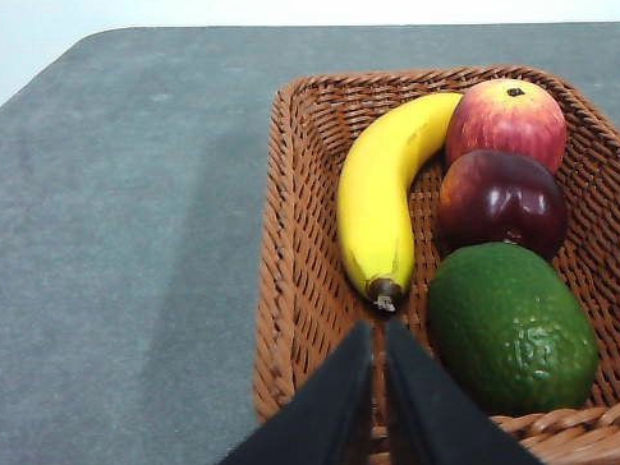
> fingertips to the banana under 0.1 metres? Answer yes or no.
no
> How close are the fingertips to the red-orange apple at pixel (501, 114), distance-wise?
approximately 0.224 metres
